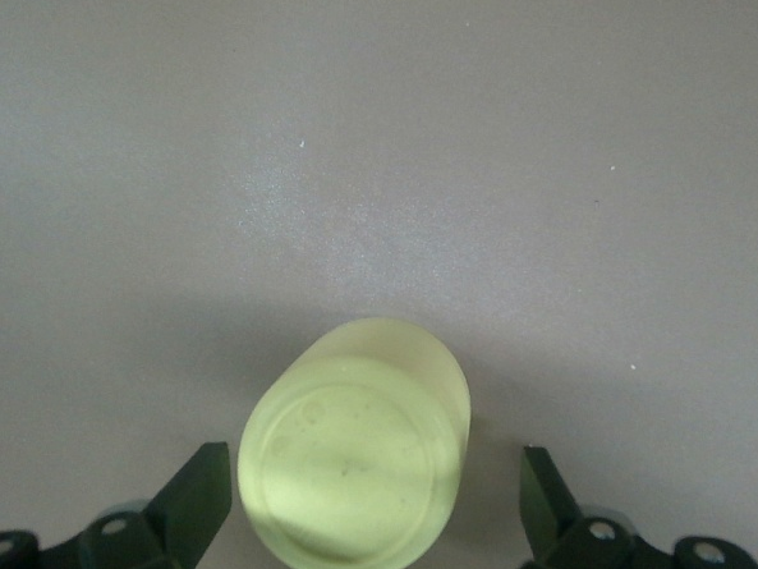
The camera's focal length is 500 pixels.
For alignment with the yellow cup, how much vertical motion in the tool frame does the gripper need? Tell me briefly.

Around 2.5 cm up, I think.

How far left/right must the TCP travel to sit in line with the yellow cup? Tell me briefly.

Estimate: 0.4 cm to the left.

